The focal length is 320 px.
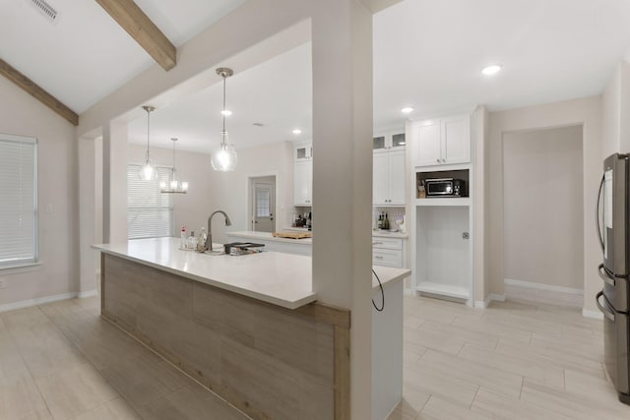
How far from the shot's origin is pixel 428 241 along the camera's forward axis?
4.82 metres

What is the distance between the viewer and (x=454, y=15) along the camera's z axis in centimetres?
215

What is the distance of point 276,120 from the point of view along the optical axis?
4824 millimetres

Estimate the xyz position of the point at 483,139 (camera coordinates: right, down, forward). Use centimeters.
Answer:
(216, -91, 408)

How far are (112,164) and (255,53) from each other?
262 centimetres

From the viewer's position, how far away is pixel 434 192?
14.4 ft

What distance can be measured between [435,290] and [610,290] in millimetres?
2214

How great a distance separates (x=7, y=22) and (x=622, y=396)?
5819 millimetres

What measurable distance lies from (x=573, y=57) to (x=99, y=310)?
5.72m

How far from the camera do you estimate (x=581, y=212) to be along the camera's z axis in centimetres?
471

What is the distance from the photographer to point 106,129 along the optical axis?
148 inches

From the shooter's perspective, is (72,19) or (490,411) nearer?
(490,411)

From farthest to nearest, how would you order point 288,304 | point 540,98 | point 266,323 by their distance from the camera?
1. point 540,98
2. point 266,323
3. point 288,304

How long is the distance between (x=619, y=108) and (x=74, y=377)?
5.10m

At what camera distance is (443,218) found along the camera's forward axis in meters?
4.71

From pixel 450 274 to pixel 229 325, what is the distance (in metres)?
3.61

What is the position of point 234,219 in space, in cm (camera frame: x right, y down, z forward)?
(-184, 23, 731)

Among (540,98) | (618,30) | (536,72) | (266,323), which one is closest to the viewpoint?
(266,323)

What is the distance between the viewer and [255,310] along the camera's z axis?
1950mm

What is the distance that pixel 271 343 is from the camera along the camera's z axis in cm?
186

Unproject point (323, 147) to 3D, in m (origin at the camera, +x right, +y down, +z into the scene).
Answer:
(0.04, -0.31, 1.59)

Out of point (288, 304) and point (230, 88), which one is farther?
point (230, 88)

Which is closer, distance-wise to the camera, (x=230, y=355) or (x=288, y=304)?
(x=288, y=304)
